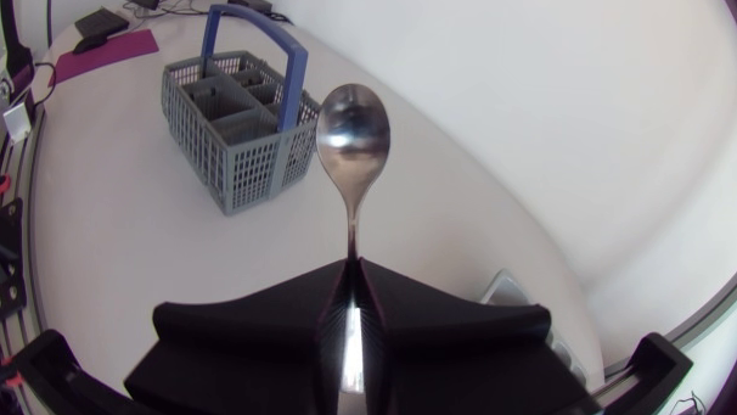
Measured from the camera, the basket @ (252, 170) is 0.284 m away.
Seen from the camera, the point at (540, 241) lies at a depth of 0.571 m.
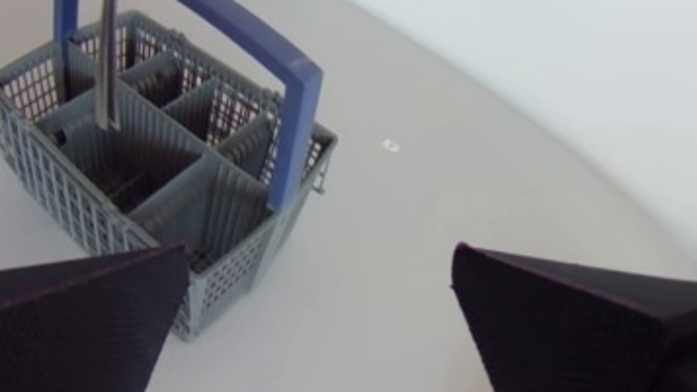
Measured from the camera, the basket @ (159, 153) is 0.290 m away.
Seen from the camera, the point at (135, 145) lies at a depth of 0.298 m.
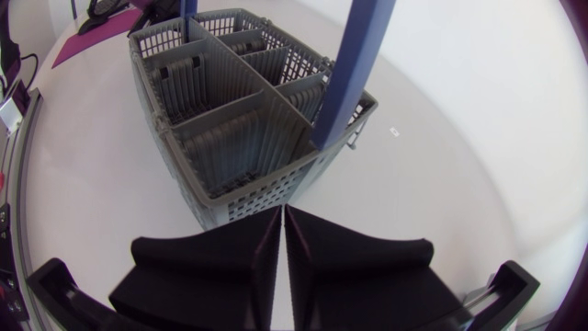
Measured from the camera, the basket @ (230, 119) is 0.146 m away.
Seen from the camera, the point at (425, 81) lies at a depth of 0.463 m.
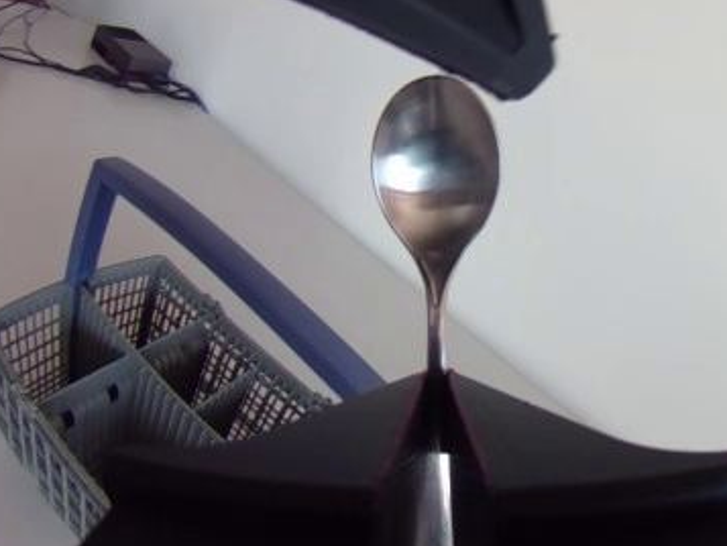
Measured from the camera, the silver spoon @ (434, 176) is 0.088 m away.
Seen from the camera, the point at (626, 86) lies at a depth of 0.525 m.
